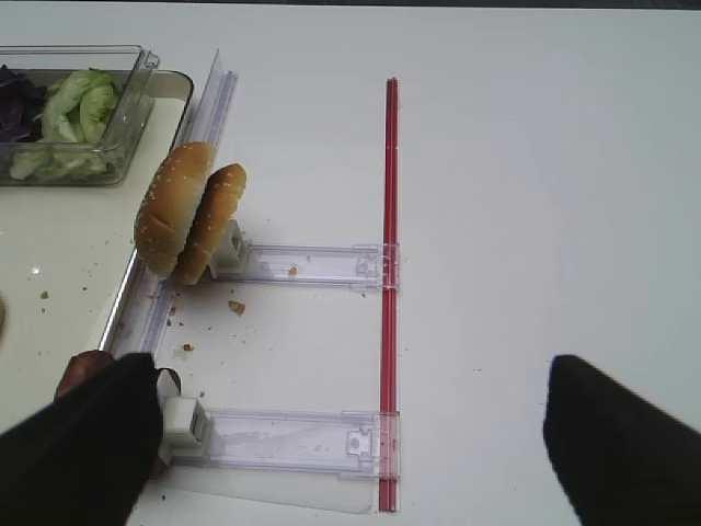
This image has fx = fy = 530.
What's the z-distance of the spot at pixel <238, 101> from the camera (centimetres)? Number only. 52.1
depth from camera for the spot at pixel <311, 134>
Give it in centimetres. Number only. 49.2
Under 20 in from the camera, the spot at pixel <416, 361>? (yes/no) Yes
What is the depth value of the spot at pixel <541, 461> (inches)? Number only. 12.6
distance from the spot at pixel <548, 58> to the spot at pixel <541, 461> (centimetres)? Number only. 40.8
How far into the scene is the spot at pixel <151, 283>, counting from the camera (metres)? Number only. 0.398
